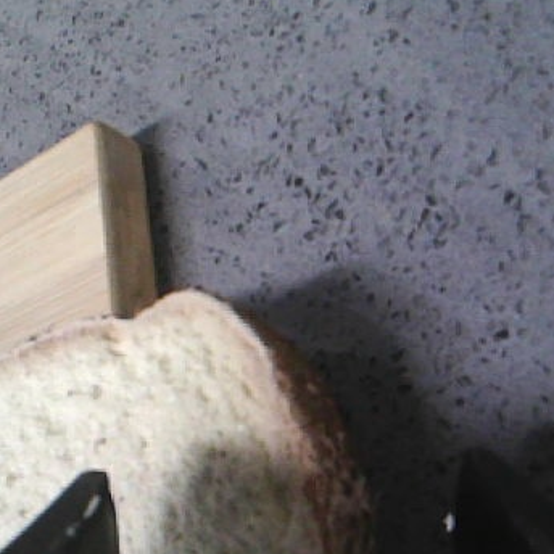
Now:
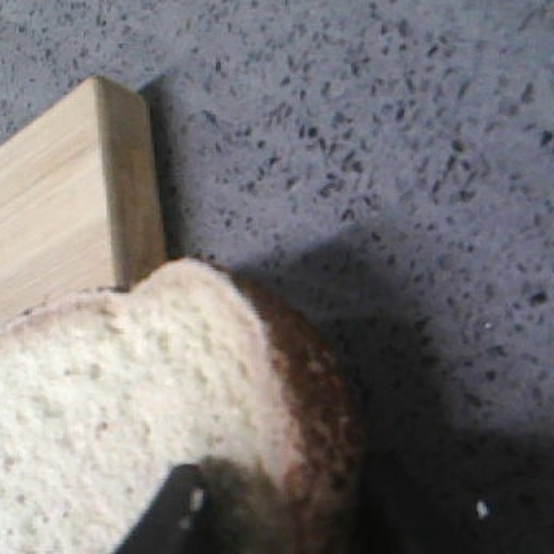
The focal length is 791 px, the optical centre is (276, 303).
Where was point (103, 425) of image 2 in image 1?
[102, 441]
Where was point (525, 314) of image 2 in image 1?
[490, 348]
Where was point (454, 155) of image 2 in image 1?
[428, 208]
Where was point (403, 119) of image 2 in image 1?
[382, 175]
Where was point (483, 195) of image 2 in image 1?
[454, 244]
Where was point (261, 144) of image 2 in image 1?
[250, 190]
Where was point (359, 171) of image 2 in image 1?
[342, 218]
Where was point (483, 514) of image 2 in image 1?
[451, 527]
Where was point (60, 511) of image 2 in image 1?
hidden
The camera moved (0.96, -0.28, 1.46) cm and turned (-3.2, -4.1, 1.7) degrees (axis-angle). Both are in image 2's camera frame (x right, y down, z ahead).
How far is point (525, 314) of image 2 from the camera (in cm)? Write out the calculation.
Same point in image 1: (490, 348)
Lens distortion: small
With the camera's turn undone = (490, 348) rotated by (3.2, 4.1, -1.7) degrees = (552, 297)
Disparity in x = 552 − 525 = 27 px
Pixels from centre = 552 − 276 = 276 px
Depth = (focal length × move right − pixels from centre × move ahead) ÷ disparity = (791 × 0.96 − 276 × 1.46) ÷ 27 = (759.36 − 402.96) ÷ 27 = 356.4 ÷ 27 = 13.2 cm
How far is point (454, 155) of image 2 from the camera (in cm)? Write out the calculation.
Same point in image 1: (428, 208)
Lens distortion: small
With the camera's turn undone = (428, 208) rotated by (3.2, 4.1, -1.7) degrees = (486, 155)
Disparity in x = 486 − 454 = 32 px
Pixels from centre = 486 − 276 = 210 px
Depth = (focal length × move right − pixels from centre × move ahead) ÷ disparity = (791 × 0.96 − 210 × 1.46) ÷ 32 = (759.36 − 306.6) ÷ 32 = 452.76 ÷ 32 = 14.1 cm
